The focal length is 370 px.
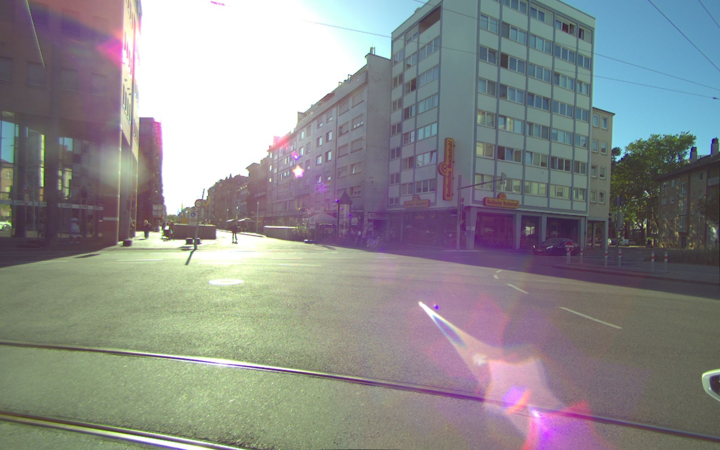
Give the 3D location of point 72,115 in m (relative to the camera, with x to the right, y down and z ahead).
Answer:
(-16.73, -6.21, 21.32)

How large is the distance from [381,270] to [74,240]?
18470 millimetres

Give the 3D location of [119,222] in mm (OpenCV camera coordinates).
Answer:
(-17533, -395, 26621)

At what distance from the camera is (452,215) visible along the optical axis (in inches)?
1487

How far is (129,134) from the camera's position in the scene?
29237 millimetres

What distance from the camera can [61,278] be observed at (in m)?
8.13

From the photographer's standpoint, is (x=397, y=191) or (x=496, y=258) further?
(x=397, y=191)

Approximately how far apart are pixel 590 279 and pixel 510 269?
10.4ft

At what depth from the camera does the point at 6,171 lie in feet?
67.9

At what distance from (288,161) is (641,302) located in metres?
68.1

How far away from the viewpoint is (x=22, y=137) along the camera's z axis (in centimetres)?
2390

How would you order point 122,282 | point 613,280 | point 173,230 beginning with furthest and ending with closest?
1. point 173,230
2. point 613,280
3. point 122,282

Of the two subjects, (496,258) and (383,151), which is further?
(383,151)

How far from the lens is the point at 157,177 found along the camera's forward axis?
7333cm

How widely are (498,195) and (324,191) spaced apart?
2773 centimetres

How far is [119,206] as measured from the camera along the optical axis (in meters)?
26.6

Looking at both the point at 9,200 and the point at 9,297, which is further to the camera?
the point at 9,200

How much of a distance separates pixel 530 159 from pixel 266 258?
31.3m

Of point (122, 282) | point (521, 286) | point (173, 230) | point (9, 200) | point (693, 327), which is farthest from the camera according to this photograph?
point (173, 230)

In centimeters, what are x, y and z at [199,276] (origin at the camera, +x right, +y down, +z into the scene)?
(-403, 116, 912)

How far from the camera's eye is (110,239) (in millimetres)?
21755

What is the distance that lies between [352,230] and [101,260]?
1301 inches

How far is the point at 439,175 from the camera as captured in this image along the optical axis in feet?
120
